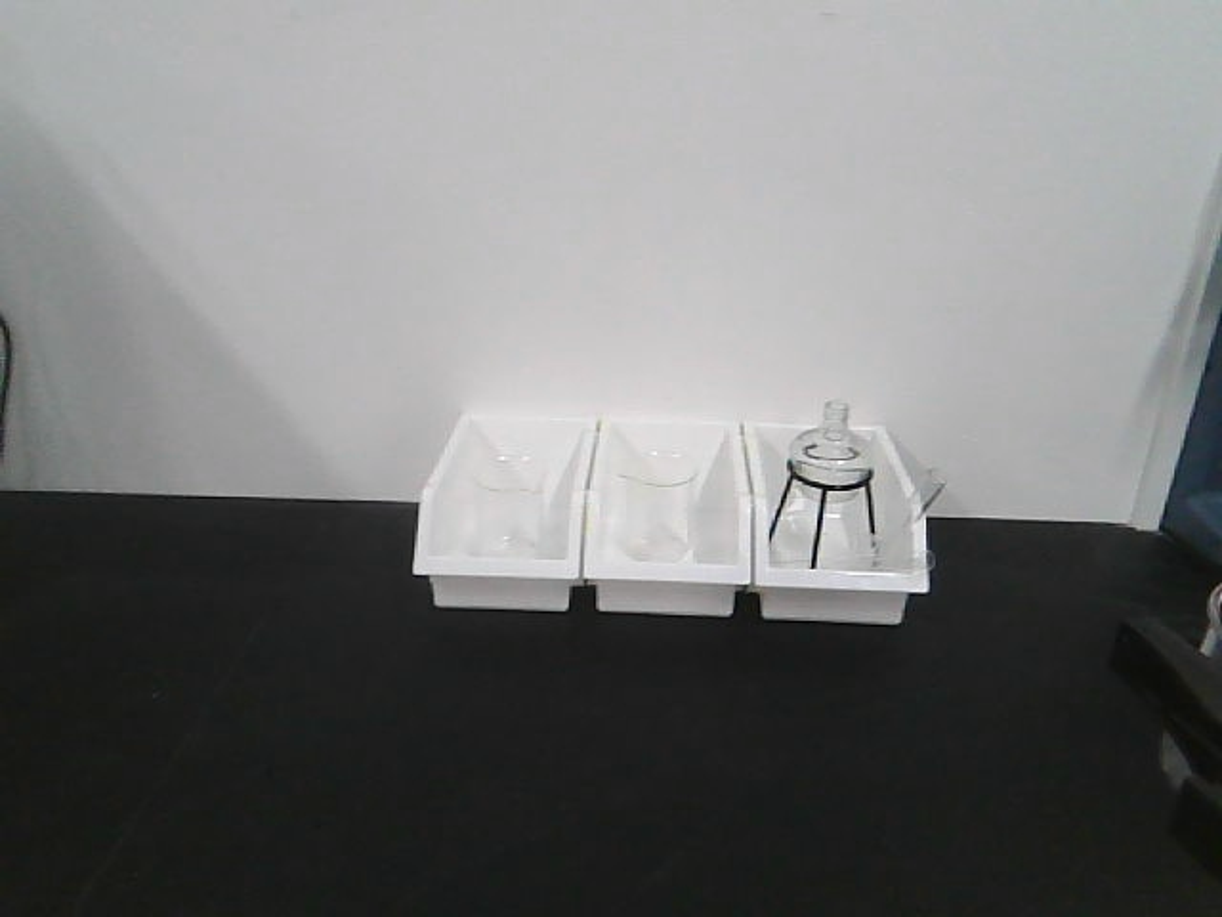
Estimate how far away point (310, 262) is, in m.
1.021
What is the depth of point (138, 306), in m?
1.056
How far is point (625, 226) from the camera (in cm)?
97.4
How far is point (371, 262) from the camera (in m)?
1.010
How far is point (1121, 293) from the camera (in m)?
0.964
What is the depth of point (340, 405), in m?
1.078
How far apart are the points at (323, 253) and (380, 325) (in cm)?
9.7
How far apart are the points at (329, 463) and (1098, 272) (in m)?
0.867
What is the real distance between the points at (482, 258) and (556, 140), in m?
0.146
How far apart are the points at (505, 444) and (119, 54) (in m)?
0.553
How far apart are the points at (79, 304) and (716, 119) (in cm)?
73.3
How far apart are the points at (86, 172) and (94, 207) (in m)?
0.036
